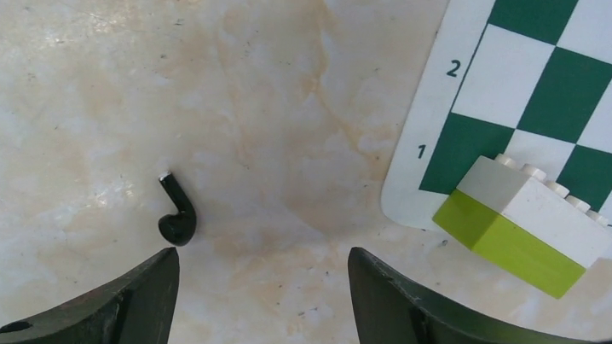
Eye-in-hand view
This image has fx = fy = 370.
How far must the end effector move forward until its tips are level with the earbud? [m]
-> 0.018 m.
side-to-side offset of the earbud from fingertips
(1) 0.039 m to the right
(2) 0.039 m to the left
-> 2
